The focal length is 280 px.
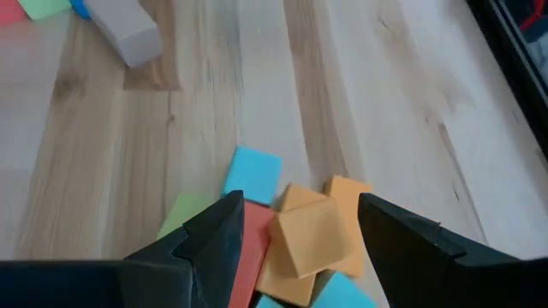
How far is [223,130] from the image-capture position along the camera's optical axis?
0.663ft

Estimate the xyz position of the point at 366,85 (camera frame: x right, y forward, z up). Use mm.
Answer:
(77, 244, 62)

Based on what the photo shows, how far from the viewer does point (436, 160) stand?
0.226 meters

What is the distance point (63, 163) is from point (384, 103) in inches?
9.50

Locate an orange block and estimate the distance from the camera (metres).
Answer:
(310, 237), 0.122 metres

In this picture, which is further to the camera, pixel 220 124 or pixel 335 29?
pixel 335 29

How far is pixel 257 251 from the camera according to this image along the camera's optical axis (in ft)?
0.470

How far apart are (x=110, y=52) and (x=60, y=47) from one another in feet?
0.114

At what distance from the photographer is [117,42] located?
185 millimetres

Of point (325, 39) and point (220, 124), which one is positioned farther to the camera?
point (325, 39)

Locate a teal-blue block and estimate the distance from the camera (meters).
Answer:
[253,174], 0.161 meters

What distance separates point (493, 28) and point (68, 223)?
1.380 feet

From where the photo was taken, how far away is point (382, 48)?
0.267 meters

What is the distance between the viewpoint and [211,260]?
68mm

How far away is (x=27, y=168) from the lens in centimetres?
16.8

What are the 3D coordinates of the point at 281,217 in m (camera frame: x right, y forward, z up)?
(0.001, 0.124, -0.027)

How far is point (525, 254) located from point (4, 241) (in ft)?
1.120

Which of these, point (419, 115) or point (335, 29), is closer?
point (419, 115)

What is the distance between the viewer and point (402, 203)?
20.5 cm
